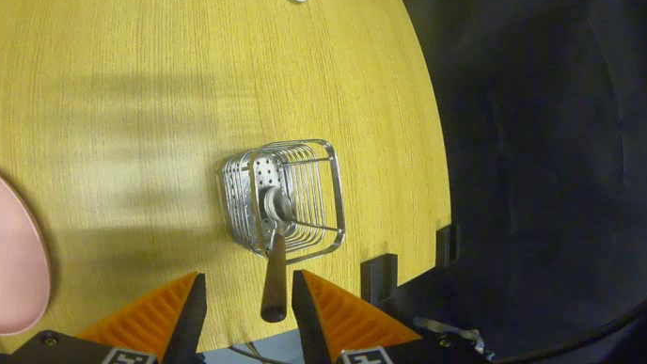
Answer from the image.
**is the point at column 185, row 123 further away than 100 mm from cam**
yes

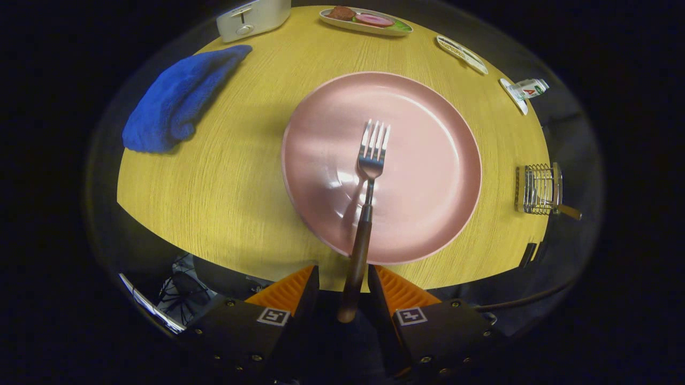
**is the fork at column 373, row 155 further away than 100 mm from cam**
yes

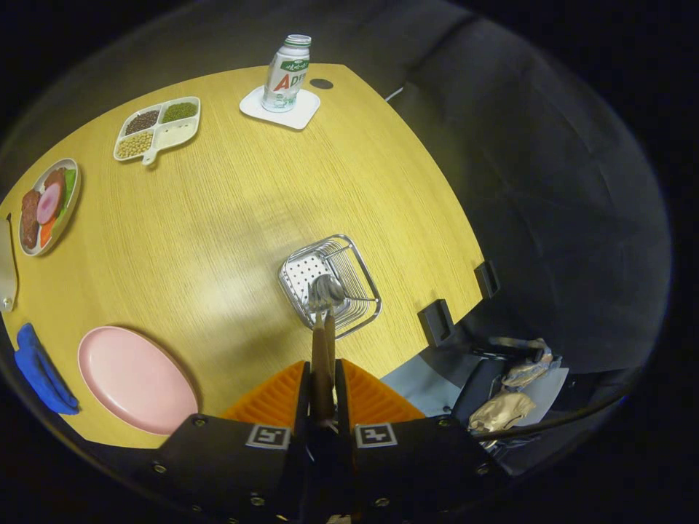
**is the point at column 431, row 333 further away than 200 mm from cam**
yes

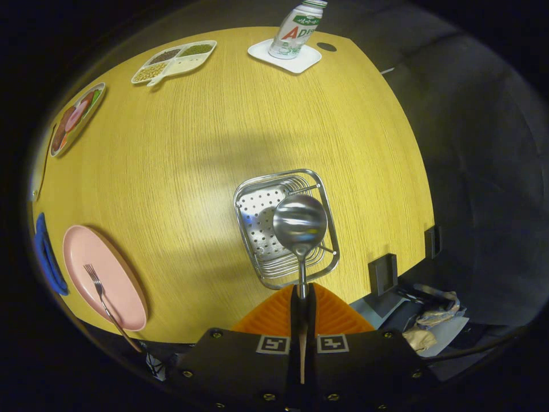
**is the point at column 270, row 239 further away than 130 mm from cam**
yes

